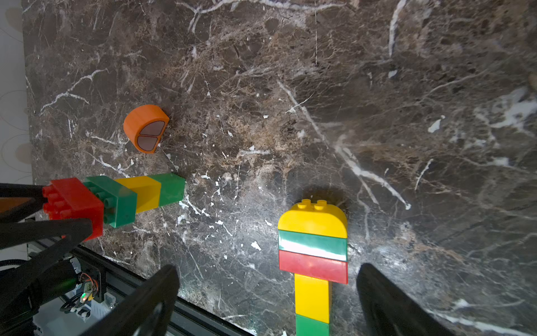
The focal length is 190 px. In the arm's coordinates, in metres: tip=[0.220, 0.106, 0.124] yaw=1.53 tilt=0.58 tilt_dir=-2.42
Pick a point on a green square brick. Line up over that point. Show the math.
Green square brick: pixel (171, 186)
Spot straight below the gripper: (307, 221)
Gap right in the picture ~ -0.186 m
Gap up in the picture ~ 0.015 m
Picture right, in the arm's axes = (cos(yaw), sin(yaw)) = (cos(1.53), sin(1.53)) = (0.041, 0.999)
Picture up, in the arm's axes = (-sin(yaw), cos(yaw)) = (-0.999, 0.041)
Move = gap right * picture right + gap up * picture up = -0.186 * (0.041, 0.999) + 0.015 * (-0.999, 0.041) = (-0.023, -0.185) m
Target = tip + move = (0.220, 0.106) + (-0.023, -0.185) = (0.197, -0.079) m
Length of the move = sqrt((-0.023)**2 + (-0.185)**2) = 0.186 m
Lined up before the move (within 0.02 m)? 0.186 >= 0.02, so no
